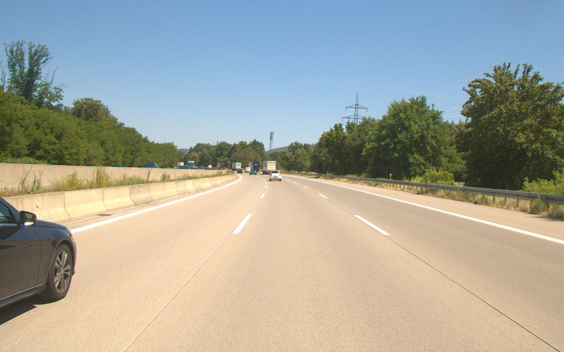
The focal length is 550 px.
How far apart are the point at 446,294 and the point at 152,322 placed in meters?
3.54

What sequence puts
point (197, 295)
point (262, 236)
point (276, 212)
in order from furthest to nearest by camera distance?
1. point (276, 212)
2. point (262, 236)
3. point (197, 295)

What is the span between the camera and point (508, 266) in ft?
29.0

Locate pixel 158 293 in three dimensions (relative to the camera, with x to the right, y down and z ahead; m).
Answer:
(-1.54, 1.40, 6.95)

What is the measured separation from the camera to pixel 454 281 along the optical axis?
758 centimetres

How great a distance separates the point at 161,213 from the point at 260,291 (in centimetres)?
1302

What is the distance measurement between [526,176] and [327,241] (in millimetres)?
26380

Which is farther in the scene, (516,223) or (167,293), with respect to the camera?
(516,223)

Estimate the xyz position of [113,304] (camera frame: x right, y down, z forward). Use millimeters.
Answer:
(-1920, 1401, 6375)

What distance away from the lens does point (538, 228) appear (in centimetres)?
1480

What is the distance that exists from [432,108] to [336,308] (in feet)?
218

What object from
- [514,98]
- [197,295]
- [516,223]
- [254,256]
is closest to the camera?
[197,295]

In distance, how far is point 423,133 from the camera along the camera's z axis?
216 ft

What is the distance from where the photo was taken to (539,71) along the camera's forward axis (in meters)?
34.0

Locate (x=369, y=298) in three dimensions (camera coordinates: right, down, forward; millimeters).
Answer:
(1062, 1410, 6631)

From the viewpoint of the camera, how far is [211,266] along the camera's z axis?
29.1 ft

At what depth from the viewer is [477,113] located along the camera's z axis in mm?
36577

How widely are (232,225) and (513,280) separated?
29.4ft

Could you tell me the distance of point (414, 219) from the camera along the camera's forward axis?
17405 mm

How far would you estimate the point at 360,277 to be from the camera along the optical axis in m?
7.83

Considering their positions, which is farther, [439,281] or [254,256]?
[254,256]

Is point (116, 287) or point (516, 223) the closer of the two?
point (116, 287)

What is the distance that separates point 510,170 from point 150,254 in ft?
98.8
